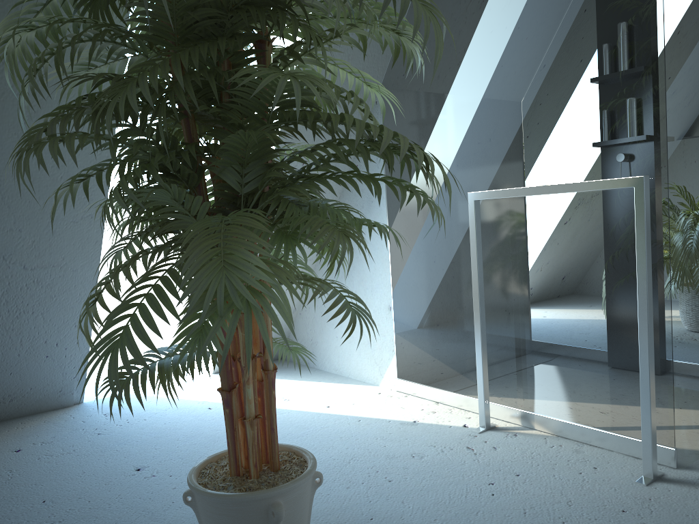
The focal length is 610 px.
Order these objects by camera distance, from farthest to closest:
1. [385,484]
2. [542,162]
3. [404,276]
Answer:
[404,276], [542,162], [385,484]

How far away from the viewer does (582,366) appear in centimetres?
200

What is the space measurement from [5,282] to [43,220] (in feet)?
0.99

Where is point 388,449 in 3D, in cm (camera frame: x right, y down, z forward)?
(13, 64, 207)

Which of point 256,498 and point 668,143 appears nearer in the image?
point 256,498

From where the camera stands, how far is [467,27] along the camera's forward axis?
2.24 meters

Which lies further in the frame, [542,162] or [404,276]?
[404,276]

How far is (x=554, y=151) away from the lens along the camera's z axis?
2003mm

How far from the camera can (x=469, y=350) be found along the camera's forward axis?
7.82 ft

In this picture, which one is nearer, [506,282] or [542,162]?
[542,162]

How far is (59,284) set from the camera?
240 centimetres

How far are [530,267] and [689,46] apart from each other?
4.33 feet

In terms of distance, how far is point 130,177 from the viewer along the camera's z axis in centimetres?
110

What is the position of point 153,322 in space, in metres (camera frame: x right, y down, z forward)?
(-0.34, 0.10, 1.03)

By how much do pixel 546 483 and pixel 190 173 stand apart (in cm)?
131

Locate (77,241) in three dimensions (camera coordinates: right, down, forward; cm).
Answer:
(-104, -8, 232)

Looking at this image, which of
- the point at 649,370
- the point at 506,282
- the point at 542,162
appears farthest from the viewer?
the point at 506,282

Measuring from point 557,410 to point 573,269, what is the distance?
50 centimetres

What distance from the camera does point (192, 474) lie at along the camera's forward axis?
1.32 meters

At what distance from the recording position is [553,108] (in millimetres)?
1992

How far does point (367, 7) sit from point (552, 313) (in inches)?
51.6

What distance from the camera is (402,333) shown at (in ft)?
8.83

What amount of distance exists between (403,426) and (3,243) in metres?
1.60
